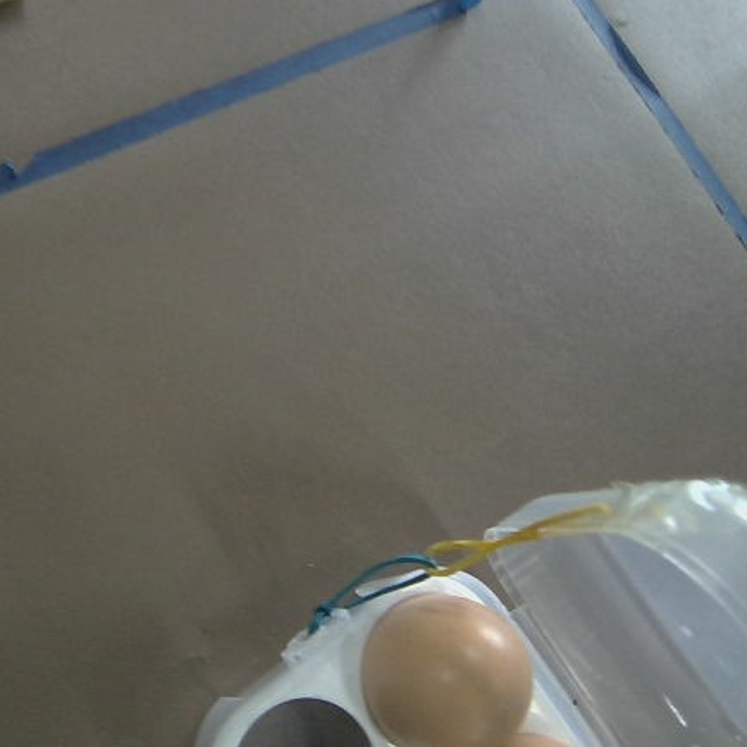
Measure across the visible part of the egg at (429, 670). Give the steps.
Actual size ≈ 4.5 cm
Endpoints: (362, 670), (530, 670)
Size in pixels = 530 - 362 = 168 px
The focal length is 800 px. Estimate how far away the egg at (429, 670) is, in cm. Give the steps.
Depth = focal length * actual size / size in pixels = 800 * 4.5 / 168 = 21.4 cm
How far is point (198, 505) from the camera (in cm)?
25.9
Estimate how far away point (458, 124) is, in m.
0.33
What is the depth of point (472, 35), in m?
0.35
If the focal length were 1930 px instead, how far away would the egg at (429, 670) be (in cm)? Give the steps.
Depth = focal length * actual size / size in pixels = 1930 * 4.5 / 168 = 51.7 cm
